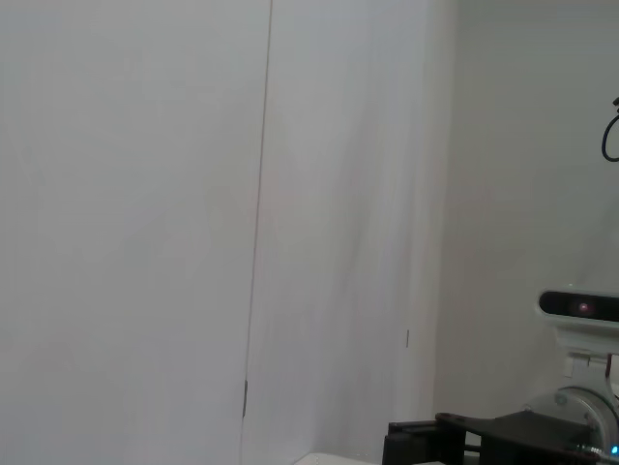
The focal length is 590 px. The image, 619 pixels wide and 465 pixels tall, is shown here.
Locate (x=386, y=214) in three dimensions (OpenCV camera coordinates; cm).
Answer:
(16.9, -4.2, 119.3)

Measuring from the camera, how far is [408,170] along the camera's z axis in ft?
4.37

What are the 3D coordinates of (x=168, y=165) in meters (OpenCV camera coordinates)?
(-0.127, -0.067, 0.560)

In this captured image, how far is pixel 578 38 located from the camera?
1636 mm

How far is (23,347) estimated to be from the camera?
42.7 cm

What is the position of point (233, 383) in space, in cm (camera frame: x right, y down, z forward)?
(-8.1, 17.3, 69.2)

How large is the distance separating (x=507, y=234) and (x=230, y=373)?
1.21m

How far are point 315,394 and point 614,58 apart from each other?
50.71 inches

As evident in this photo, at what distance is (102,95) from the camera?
0.48 metres

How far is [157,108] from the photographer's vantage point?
54.1 centimetres

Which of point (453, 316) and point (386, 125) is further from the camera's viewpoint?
point (453, 316)

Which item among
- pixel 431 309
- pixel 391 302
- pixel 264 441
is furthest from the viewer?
pixel 431 309

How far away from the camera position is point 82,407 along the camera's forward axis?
18.94 inches

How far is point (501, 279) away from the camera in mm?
1681

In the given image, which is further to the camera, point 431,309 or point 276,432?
point 431,309

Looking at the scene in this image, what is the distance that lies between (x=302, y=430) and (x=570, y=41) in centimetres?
134.8

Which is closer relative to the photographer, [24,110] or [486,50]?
[24,110]

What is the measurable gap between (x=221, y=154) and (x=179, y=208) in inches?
3.63

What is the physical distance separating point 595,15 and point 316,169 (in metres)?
1.19

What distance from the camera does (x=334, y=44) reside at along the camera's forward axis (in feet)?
2.96

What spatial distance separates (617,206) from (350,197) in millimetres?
952

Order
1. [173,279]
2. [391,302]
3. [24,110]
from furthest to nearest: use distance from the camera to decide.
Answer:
[391,302]
[173,279]
[24,110]

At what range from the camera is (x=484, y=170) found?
67.54 inches
